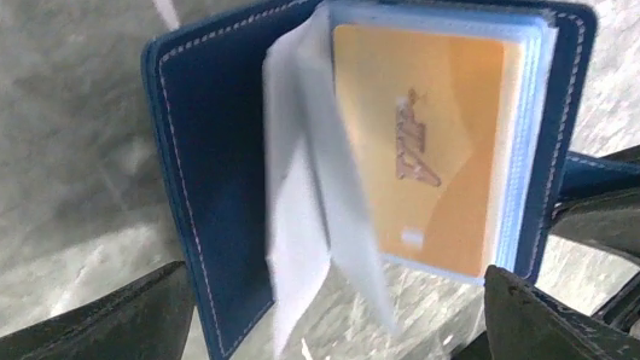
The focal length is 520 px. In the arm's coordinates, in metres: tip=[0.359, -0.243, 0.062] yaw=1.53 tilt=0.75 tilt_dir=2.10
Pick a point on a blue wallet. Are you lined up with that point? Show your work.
Blue wallet: at (204, 59)
Going straight down, the gripper lands at: (280, 228)
Offset right in the picture ≈ -0.019 m
Offset up in the picture ≈ 0.057 m
Picture right, in the arm's axes = (cos(yaw), sin(yaw)) = (cos(1.53), sin(1.53)) = (0.041, 0.999)
Picture up, in the arm's axes = (-sin(yaw), cos(yaw)) = (-0.999, 0.041)
Move = offset right × picture right + offset up × picture up = -0.019 × (0.041, 0.999) + 0.057 × (-0.999, 0.041) = (-0.058, -0.017) m
Target = tip + move = (0.359, -0.243) + (-0.058, -0.017) = (0.301, -0.260) m
Distance to move = √((-0.058)² + (-0.017)²) = 0.060 m
Lined up (within 0.02 m)? 0.060 ≥ 0.02, so no
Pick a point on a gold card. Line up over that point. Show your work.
Gold card: at (425, 83)
Going straight down, the gripper lands at: (280, 228)
Offset right in the picture ≈ 0.039 m
Offset up in the picture ≈ 0.047 m
Picture right, in the arm's axes = (cos(yaw), sin(yaw)) = (cos(1.53), sin(1.53)) = (0.041, 0.999)
Picture up, in the arm's axes = (-sin(yaw), cos(yaw)) = (-0.999, 0.041)
Move = offset right × picture right + offset up × picture up = 0.039 × (0.041, 0.999) + 0.047 × (-0.999, 0.041) = (-0.045, 0.041) m
Target = tip + move = (0.359, -0.243) + (-0.045, 0.041) = (0.314, -0.202) m
Distance to move = √((-0.045)² + 0.041²) = 0.061 m
Already lined up (within 0.02 m)? 0.061 ≥ 0.02, so no
